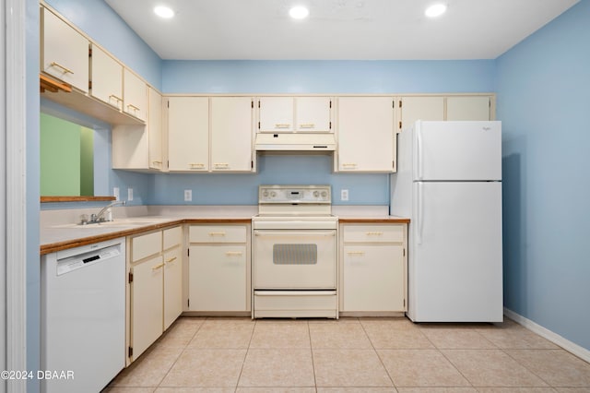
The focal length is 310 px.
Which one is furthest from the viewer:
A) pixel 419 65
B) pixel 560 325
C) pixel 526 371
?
pixel 419 65

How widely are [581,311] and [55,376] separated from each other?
3.17 metres

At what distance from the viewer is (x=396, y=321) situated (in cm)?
277

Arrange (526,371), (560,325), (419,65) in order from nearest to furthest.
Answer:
(526,371), (560,325), (419,65)

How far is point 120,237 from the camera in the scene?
178cm

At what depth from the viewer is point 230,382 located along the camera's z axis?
1.85 metres

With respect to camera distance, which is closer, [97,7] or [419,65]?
[97,7]

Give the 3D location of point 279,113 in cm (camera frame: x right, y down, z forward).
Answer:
(-16, -85, 312)

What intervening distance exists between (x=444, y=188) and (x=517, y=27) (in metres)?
1.49

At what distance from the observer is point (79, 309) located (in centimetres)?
143

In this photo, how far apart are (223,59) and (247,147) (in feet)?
3.24

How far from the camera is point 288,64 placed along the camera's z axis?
3.24m

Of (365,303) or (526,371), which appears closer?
(526,371)

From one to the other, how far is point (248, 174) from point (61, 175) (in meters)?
1.65

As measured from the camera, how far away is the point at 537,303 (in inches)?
101

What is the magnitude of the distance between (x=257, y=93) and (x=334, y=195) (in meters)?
1.35

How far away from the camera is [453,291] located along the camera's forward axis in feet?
8.61

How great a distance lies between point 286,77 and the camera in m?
3.23

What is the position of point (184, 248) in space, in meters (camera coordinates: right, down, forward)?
(-1.02, 0.48, 2.82)

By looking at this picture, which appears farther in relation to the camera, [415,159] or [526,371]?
[415,159]

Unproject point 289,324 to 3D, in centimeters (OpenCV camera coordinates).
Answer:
(-4, 113, 271)

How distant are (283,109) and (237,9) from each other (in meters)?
0.99

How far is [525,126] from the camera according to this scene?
2.71 m
